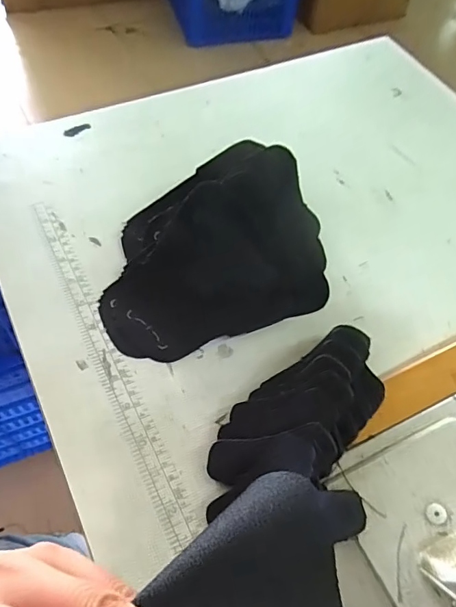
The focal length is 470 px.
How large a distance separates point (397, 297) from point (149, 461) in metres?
0.253

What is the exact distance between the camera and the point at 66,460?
0.309 meters

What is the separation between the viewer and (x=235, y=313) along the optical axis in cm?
37.4

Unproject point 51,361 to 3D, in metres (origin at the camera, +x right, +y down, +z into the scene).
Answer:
(-0.140, 0.047, 0.355)

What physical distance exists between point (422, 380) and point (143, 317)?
0.218 meters

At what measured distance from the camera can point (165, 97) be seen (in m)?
0.548

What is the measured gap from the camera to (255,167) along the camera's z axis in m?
0.401

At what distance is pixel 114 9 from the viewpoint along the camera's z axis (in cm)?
190.8

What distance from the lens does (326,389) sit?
306 mm

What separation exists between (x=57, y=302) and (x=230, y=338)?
151mm

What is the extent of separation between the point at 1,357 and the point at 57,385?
0.464 meters

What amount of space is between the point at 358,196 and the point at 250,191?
0.143m

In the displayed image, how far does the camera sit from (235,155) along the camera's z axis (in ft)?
1.382

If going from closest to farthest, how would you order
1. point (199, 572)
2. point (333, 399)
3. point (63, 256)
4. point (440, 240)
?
point (199, 572) → point (333, 399) → point (63, 256) → point (440, 240)

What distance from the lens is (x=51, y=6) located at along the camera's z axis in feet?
6.258

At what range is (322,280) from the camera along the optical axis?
39.7cm

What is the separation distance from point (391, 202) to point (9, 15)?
2.158 meters

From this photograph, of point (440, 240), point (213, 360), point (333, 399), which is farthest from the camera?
point (440, 240)

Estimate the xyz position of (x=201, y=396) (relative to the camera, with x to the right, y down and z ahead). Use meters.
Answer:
(-0.021, 0.072, 0.344)

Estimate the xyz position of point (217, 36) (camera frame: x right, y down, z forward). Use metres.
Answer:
(-0.049, -0.964, 1.885)

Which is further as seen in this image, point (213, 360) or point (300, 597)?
point (213, 360)

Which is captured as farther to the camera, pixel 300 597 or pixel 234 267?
pixel 234 267

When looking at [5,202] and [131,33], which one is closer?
[5,202]
